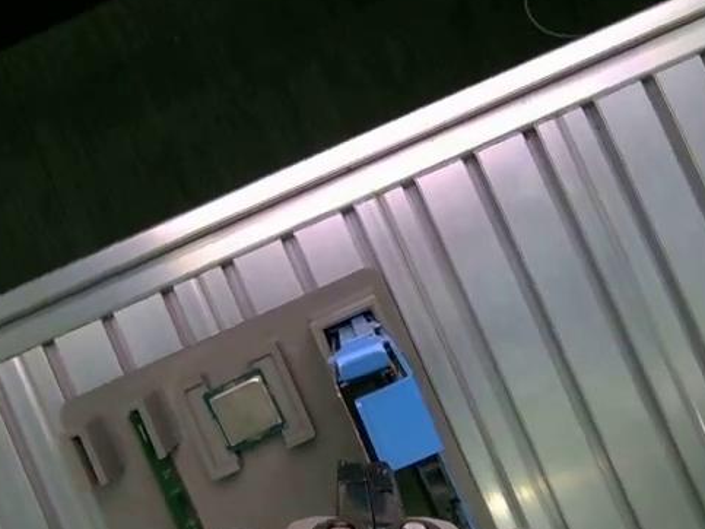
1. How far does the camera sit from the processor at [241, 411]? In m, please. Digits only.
0.327
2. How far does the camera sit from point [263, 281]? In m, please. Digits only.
0.347
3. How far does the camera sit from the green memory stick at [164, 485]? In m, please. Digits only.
0.318
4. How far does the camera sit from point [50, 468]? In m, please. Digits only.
0.342
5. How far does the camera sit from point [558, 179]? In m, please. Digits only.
0.352
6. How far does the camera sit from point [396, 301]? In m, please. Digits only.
0.349
